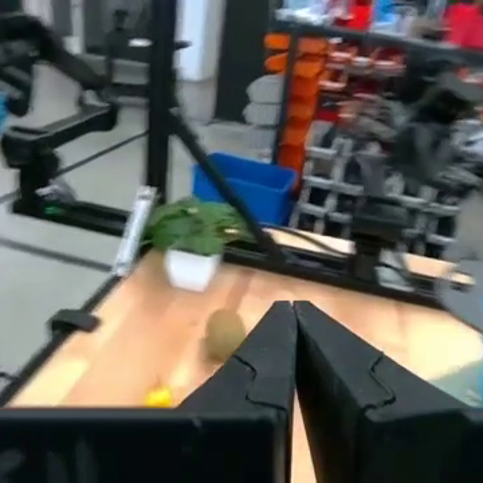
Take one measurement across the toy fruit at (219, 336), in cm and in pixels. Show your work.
True span ≈ 5.9 cm
Edge pixels: (205, 351), (239, 317)
Span in the image = sqrt((239 - 205)^2 + (351 - 317)^2) = 48 px
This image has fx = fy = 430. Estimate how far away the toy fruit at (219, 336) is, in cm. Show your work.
Distance = focal length * true span / span in the image = 430 * 5.9 / 48 = 52.9 cm
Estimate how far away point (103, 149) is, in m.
3.638
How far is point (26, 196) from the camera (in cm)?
77.7
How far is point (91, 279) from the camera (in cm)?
208.5
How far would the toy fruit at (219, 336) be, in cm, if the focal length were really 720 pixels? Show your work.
Distance = focal length * true span / span in the image = 720 * 5.9 / 48 = 88.5 cm
